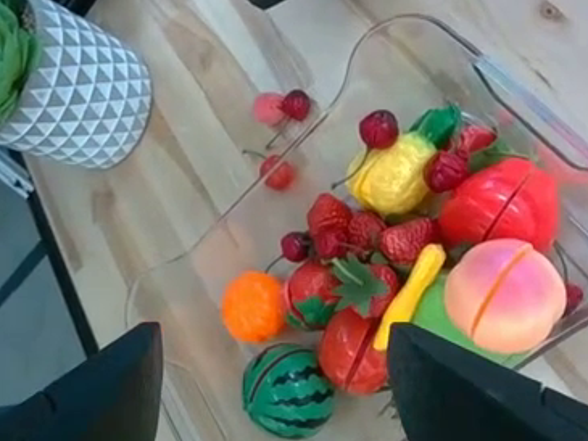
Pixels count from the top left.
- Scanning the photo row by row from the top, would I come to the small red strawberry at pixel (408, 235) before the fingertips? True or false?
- true
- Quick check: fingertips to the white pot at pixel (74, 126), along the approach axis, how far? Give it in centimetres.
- about 36 centimetres
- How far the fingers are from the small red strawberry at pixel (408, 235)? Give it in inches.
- about 8 inches
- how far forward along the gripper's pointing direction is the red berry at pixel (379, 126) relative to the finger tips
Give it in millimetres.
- about 219 millimetres
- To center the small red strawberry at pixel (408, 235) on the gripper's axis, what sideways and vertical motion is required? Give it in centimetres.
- right by 9 centimetres; down by 4 centimetres
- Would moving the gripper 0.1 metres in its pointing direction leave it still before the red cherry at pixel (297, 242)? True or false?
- true
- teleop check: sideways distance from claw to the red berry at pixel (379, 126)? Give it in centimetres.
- right by 7 centimetres
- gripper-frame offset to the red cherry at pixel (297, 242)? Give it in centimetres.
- right by 3 centimetres; down by 6 centimetres; forward by 25 centimetres
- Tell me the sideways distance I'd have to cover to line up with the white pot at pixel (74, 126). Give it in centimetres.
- left by 15 centimetres
